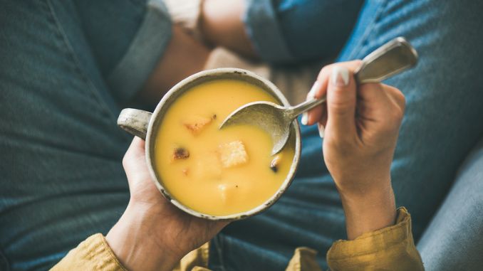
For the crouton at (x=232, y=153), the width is 2.0 centimeters.
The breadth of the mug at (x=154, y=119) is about 12.0 centimeters.
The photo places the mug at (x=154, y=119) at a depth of 44.7 centimeters.
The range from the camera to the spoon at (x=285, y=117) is 43.9 centimeters.
